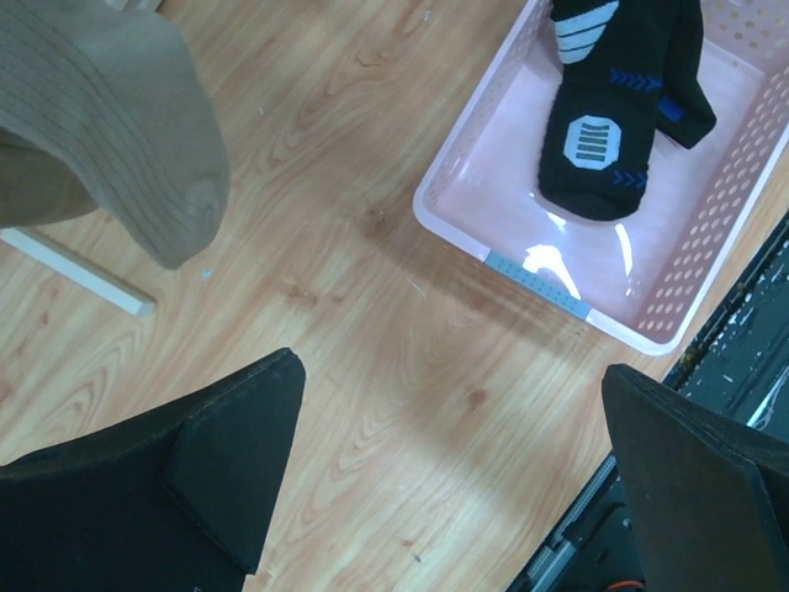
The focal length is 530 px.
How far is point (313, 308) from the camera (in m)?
0.442
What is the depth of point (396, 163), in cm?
45.2
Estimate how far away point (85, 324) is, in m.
0.435
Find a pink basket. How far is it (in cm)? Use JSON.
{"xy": [628, 271], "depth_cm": 44.8}
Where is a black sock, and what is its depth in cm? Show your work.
Pixel: (613, 33)
Edge pixels: (554, 103), (657, 111)
Span in pixels = √((657 - 554)² + (111 - 103)²) = 103 px
Actual span ≈ 8.4 cm
Distance from the camera = focal length × actual span / span in pixels = 530 × 8.4 / 103 = 43.2 cm
